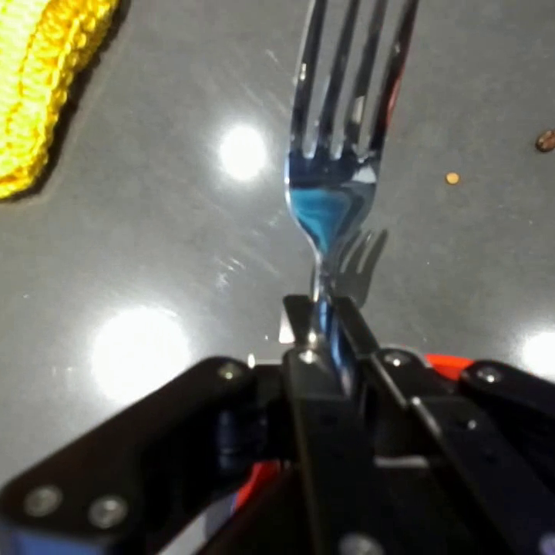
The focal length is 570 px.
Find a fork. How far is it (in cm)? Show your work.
Location: (331, 178)
Opposite edges: (286, 156), (377, 176)
Span in the image = sqrt((377 - 286)^2 + (176 - 156)^2) = 93 px
Physical span ≈ 2.5 cm
Depth = focal length * physical span / span in the image = 570 * 2.5 / 93 = 15.3 cm
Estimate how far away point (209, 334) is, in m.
0.255
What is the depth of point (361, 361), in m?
0.132
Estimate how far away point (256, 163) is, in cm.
27.3
